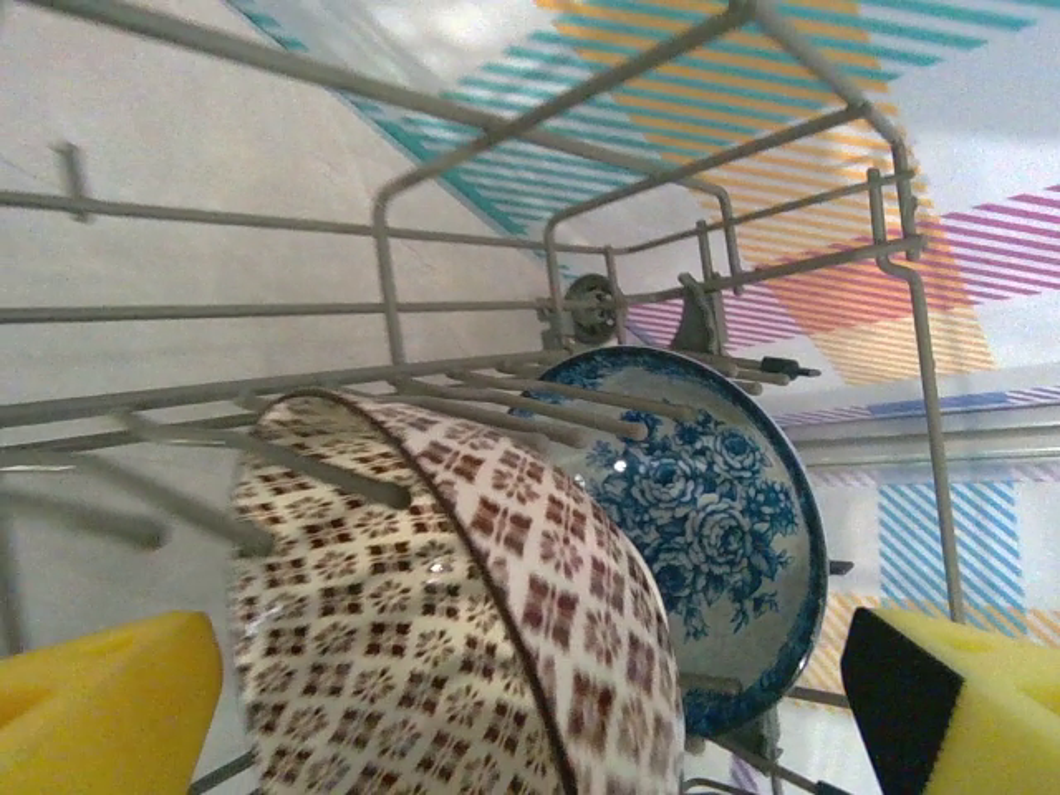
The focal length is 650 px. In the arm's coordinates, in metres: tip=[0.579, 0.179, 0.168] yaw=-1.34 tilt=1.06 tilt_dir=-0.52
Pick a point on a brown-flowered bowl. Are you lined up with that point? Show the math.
Brown-flowered bowl: at (466, 641)
Spot straight below the gripper: (532, 645)
Gap right in the picture ≈ 0.047 m (as if seen from straight overhead; perspective puts the point's pixel left of the landing spot)
Gap up in the picture ≈ -0.009 m
Picture right, in the arm's axes = (cos(yaw), sin(yaw)) = (cos(-1.34), sin(-1.34)) = (0.229, -0.973)
Picture up, in the arm's axes = (-sin(yaw), cos(yaw)) = (0.973, 0.229)
Move = gap right · picture right + gap up · picture up = 0.047 · (0.229, -0.973) + (-0.009) · (0.973, 0.229) = (0.002, -0.048) m
Target = tip + move = (0.579, 0.179) + (0.002, -0.048) = (0.581, 0.131) m
Length of the move = √(0.002² + (-0.048)²) = 0.048 m
Lined up (within 0.02 m)? 0.048 ≥ 0.02, so no
